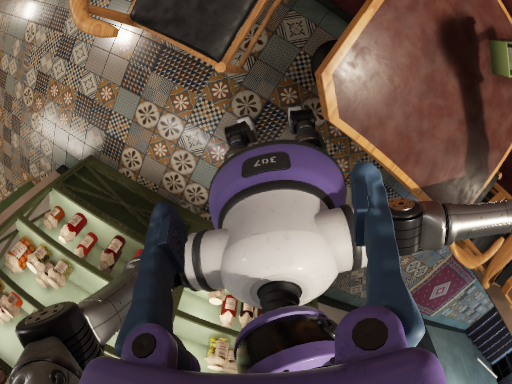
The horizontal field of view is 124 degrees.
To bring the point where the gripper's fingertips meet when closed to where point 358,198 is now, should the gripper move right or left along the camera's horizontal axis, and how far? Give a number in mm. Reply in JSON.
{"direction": "right", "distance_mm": 41}

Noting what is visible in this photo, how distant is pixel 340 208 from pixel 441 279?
3.199 metres

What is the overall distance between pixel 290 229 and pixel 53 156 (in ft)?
8.028

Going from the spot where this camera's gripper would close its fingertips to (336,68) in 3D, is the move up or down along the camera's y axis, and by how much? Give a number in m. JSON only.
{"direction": "up", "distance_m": 0.228}

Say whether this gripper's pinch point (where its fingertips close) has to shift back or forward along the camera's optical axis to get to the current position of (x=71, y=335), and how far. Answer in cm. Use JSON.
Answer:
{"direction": "forward", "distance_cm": 2.3}

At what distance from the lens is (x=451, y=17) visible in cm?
27.5

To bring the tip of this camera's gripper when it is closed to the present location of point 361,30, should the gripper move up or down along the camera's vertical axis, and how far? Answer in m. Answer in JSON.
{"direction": "up", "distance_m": 0.297}

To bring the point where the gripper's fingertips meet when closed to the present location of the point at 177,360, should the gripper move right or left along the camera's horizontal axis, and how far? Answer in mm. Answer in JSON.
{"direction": "left", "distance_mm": 28}

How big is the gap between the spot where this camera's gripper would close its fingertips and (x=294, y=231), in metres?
0.258

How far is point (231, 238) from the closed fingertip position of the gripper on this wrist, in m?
0.298

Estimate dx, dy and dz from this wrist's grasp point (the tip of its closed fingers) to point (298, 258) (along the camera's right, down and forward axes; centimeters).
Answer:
(6.3, 9.8, 22.1)

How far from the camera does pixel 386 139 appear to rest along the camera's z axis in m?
0.428

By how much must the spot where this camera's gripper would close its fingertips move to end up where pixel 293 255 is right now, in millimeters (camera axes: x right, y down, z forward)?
(55, 93, 222)

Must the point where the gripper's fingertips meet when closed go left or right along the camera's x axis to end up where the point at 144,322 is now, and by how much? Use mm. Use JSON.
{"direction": "left", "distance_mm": 42}

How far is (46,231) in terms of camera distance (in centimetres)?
122.0

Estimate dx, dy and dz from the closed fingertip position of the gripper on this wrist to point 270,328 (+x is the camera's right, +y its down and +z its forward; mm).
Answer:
(13, 156, 113)

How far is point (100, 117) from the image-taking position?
152.0 cm

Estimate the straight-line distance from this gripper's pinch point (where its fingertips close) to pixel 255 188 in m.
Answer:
0.358

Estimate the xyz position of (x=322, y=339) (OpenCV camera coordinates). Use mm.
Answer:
(76, 168, 227)

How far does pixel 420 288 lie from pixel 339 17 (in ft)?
10.248
